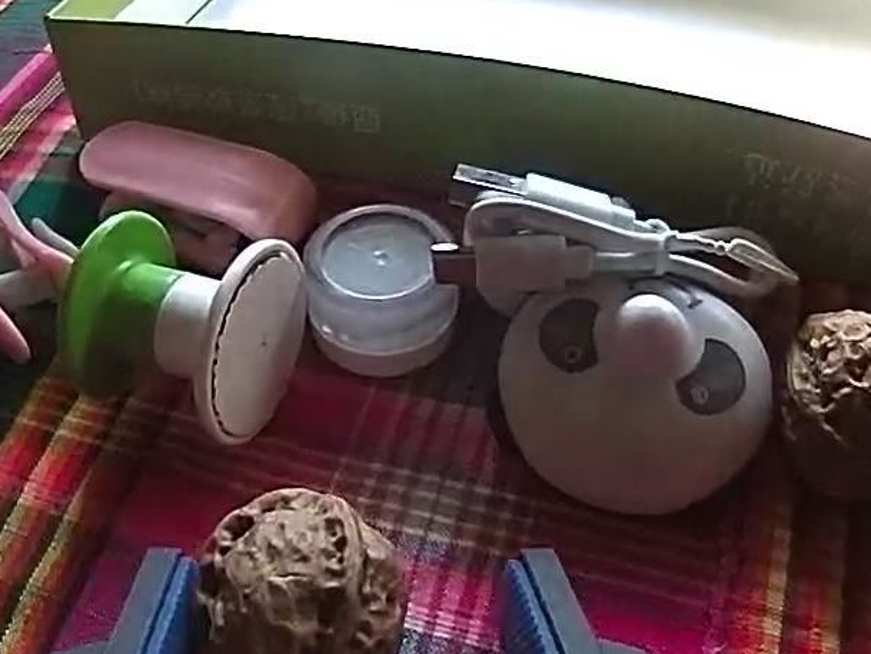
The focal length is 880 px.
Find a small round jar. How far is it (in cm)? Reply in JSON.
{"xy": [381, 285], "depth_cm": 15.0}
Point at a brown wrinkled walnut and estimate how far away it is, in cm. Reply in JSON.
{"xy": [301, 607], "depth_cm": 10.5}
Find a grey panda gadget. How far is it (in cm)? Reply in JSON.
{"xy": [635, 395], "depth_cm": 13.1}
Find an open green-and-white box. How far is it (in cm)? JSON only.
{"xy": [491, 92], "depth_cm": 16.0}
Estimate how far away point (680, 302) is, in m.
0.14
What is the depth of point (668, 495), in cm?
13.0
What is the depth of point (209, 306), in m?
0.13
